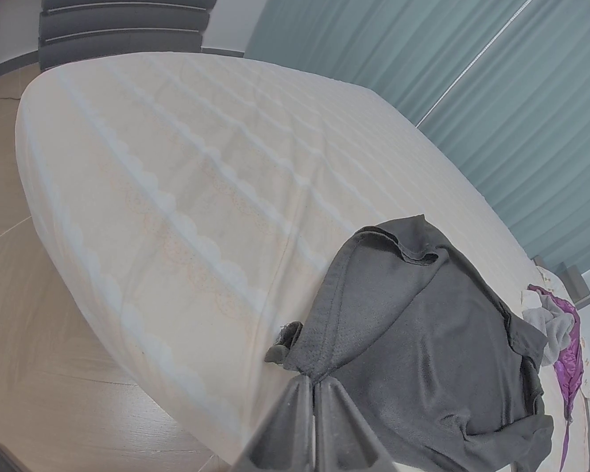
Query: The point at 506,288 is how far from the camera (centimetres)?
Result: Close to 43.4 cm.
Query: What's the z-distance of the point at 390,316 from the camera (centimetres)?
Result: The depth is 19.4 cm.
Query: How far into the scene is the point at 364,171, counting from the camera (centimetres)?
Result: Somewhere near 37.8 cm.
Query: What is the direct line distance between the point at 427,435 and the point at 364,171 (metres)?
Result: The distance is about 0.372 m.
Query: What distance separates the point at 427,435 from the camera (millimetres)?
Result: Somewhere near 126 mm.
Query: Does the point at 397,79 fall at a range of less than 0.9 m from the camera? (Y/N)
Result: N
